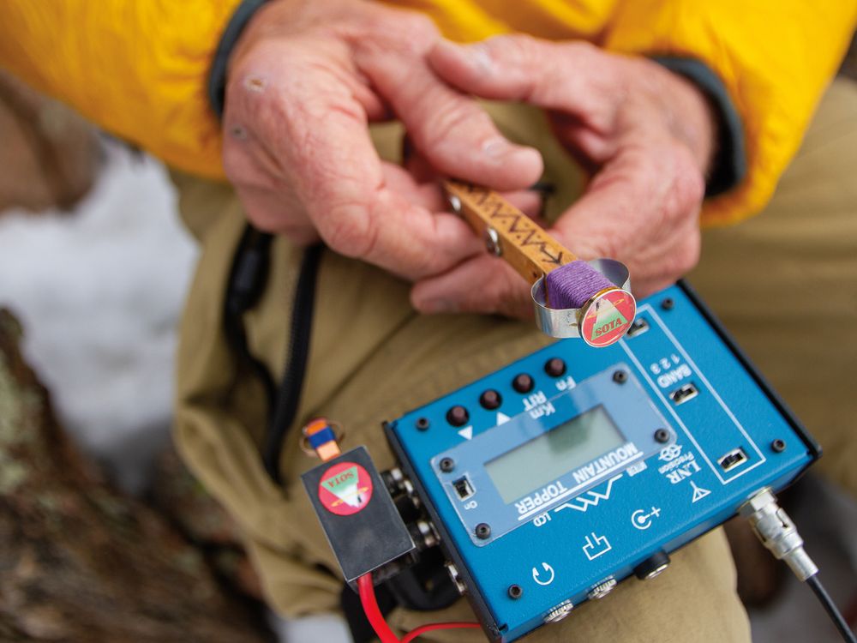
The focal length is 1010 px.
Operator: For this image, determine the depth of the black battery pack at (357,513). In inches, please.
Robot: Roughly 11.6 inches.
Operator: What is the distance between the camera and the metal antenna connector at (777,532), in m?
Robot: The depth is 0.298 metres.
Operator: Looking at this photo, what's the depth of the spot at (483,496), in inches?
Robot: Roughly 12.0 inches from the viewpoint.
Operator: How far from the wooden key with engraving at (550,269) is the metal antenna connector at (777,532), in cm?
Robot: Just about 10.3 centimetres.
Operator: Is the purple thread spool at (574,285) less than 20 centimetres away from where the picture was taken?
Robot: no
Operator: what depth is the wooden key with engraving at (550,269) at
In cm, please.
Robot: Looks like 29.2 centimetres.
